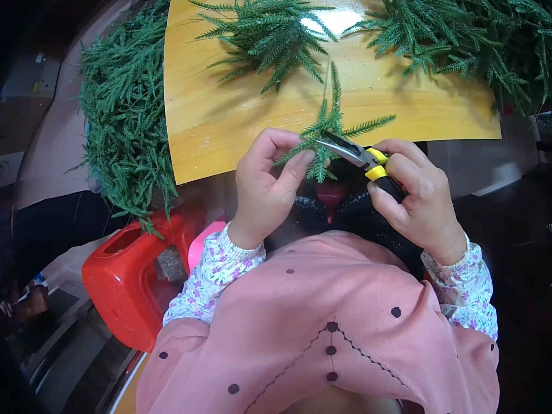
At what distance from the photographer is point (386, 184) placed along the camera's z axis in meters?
0.193

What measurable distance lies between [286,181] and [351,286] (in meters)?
0.122

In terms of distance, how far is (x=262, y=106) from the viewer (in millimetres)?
261

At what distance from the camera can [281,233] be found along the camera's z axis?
0.367m

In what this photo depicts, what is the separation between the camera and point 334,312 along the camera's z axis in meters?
0.175

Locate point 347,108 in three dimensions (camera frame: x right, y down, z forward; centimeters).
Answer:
(9.2, -13.4, 25.2)

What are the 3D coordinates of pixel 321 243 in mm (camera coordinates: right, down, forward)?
(66, 54, 306)

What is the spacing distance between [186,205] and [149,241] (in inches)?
11.28

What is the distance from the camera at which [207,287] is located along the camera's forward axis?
25.5 centimetres

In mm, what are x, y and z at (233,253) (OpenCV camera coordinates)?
(-49, 52, 235)

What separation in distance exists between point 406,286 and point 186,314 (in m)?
0.283

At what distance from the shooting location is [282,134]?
185mm

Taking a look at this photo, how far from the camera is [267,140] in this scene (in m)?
0.185

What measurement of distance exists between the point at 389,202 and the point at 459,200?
81.4cm

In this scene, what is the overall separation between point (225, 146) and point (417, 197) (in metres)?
0.241

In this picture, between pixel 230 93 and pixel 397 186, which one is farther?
pixel 230 93

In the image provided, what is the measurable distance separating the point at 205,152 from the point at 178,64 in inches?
6.22

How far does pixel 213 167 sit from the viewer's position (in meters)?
0.290

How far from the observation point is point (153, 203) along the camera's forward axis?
0.905 meters
